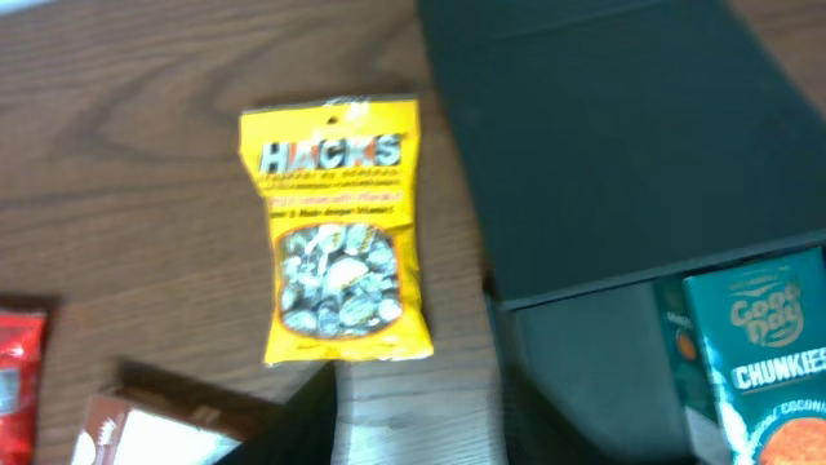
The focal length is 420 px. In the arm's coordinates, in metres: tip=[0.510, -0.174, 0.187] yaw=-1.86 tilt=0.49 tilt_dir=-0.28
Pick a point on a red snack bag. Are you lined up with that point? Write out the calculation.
Red snack bag: pixel (21, 324)
Where the gripper would land: (416, 295)
Gap right in the image ~ -0.257 m
Gap up in the image ~ -0.022 m
Image right, in the arm's axes = (cos(yaw), sin(yaw)) = (cos(-1.86), sin(-1.86)) = (-0.285, -0.958)
Image up, in the arm's axes = (-sin(yaw), cos(yaw)) = (0.958, -0.285)
Move = gap right * image right + gap up * image up = -0.257 * (-0.285, -0.958) + (-0.022) * (0.958, -0.285) = (0.052, 0.252) m
Target = tip + move = (0.510, -0.174) + (0.052, 0.252) = (0.562, 0.078) m
Distance to move = sqrt(0.052**2 + 0.252**2) = 0.257 m
Lined up (within 0.02 m)? 0.257 >= 0.02, so no
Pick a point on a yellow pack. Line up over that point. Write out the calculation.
Yellow pack: pixel (328, 150)
Where the gripper would land: (416, 295)
Gap right in the image ~ -0.055 m
Gap up in the image ~ 0.089 m
Image right, in the arm's axes = (cos(yaw), sin(yaw)) = (cos(-1.86), sin(-1.86)) = (-0.285, -0.958)
Image up, in the arm's axes = (-sin(yaw), cos(yaw)) = (0.958, -0.285)
Move = gap right * image right + gap up * image up = -0.055 * (-0.285, -0.958) + 0.089 * (0.958, -0.285) = (0.101, 0.027) m
Target = tip + move = (0.510, -0.174) + (0.101, 0.027) = (0.611, -0.147) m
Distance to move = sqrt(0.101**2 + 0.027**2) = 0.105 m
Lined up before moving (within 0.02 m)? 0.105 >= 0.02, so no
